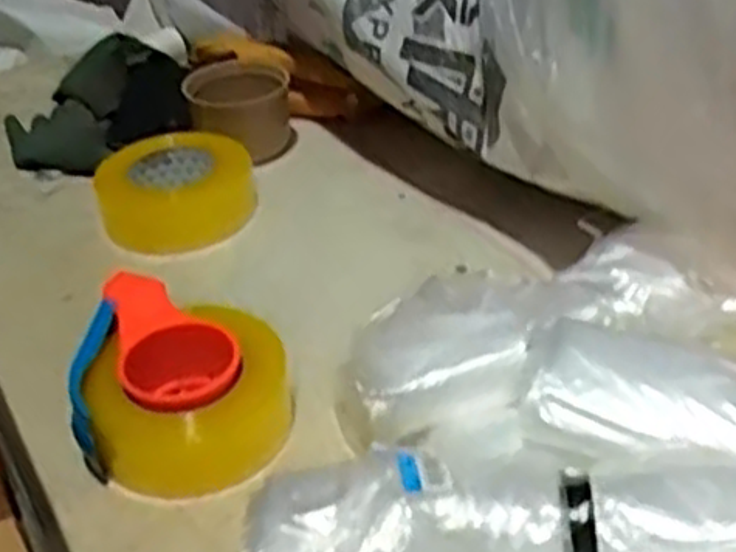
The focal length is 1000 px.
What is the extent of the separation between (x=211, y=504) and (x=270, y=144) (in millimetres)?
402

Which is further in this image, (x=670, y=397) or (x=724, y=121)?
(x=724, y=121)

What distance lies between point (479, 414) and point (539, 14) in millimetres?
288

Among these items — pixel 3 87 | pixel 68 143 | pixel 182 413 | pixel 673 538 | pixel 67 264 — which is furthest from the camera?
pixel 3 87

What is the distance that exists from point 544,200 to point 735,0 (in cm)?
24.2

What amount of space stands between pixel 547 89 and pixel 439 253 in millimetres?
163

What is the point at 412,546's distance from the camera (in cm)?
49.3

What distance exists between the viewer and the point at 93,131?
90.5cm

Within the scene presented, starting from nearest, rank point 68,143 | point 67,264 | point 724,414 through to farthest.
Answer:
point 724,414 → point 67,264 → point 68,143

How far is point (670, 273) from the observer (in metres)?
0.670

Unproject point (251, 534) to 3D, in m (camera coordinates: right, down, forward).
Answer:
(-0.060, 0.134, 0.525)

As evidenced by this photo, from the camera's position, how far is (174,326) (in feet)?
2.131

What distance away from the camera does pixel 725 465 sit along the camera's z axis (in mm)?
514

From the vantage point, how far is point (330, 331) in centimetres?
73.7

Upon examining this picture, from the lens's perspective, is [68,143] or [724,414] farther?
[68,143]

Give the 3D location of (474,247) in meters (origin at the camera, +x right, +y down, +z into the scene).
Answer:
(0.085, -0.023, 0.807)

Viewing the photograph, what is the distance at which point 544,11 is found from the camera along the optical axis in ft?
2.296

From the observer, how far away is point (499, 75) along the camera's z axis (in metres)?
0.748

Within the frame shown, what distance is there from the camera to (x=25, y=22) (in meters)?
1.018

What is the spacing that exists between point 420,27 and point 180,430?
0.377 metres

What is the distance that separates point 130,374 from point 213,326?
6.0 centimetres

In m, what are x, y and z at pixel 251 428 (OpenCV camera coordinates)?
(-0.071, 0.092, 0.610)

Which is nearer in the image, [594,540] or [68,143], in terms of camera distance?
[594,540]
